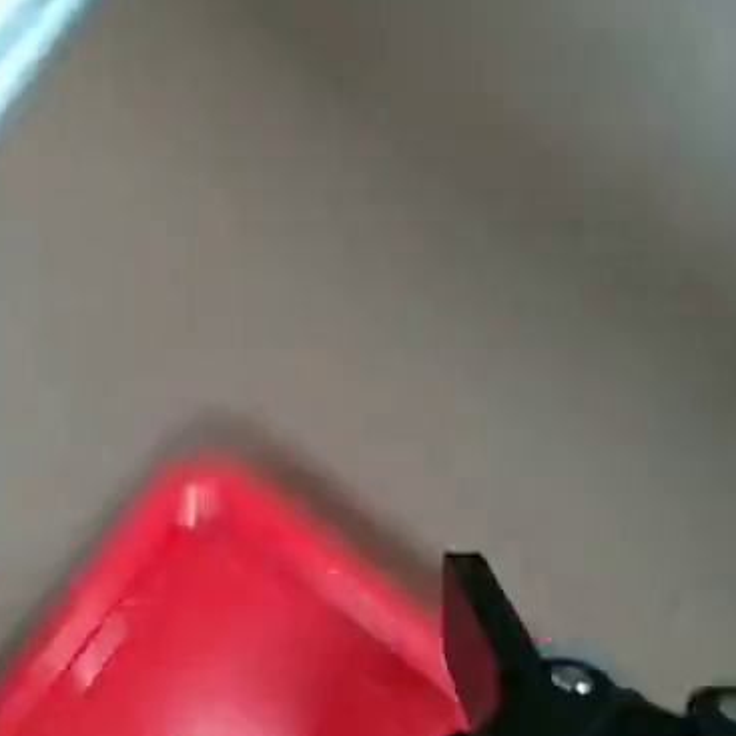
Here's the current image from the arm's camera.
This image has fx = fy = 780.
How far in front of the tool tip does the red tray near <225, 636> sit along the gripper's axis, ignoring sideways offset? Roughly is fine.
22 cm
